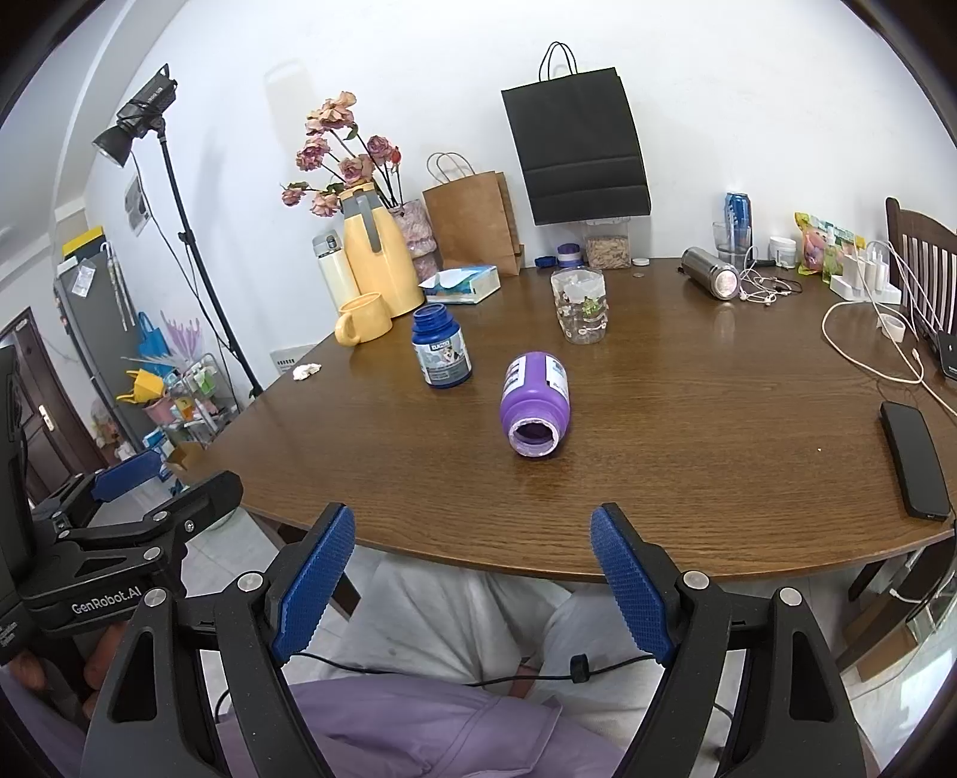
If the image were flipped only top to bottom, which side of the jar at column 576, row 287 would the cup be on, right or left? left
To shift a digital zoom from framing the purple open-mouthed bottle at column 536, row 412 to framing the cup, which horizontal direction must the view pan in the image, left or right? left
